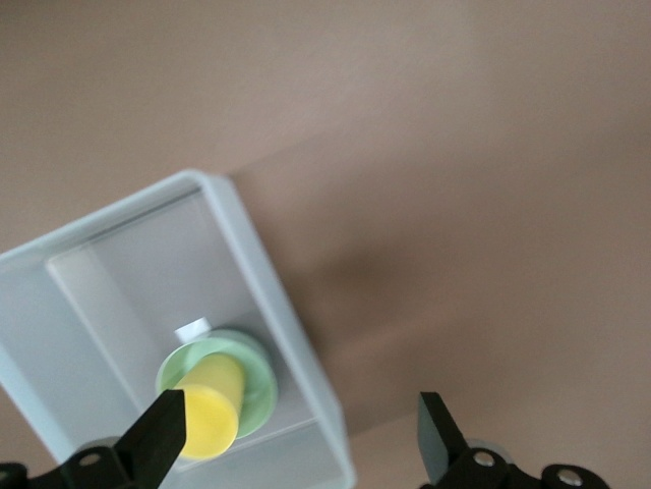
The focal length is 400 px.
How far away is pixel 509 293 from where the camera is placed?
42.5 centimetres

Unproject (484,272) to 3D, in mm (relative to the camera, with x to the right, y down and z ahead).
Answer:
(166, 25, 419)

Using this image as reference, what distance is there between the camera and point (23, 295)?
0.386 m

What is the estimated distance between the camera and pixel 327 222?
405 mm

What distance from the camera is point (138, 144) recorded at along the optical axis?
386 millimetres

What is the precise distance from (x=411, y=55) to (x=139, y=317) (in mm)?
388

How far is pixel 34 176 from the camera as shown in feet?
1.294

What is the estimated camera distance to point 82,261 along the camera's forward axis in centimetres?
41.5

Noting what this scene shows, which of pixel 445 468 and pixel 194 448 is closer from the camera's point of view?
pixel 445 468

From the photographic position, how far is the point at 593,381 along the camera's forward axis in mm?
452

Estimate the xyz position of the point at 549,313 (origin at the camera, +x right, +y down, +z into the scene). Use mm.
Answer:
(243, 71, 430)

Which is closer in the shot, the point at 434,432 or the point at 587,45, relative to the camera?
the point at 434,432

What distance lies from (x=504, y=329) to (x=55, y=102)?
516 millimetres

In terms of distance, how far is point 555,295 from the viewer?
1.396 feet

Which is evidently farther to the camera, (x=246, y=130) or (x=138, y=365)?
(x=138, y=365)

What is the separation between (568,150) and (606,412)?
314 mm

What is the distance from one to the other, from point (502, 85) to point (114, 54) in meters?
0.367
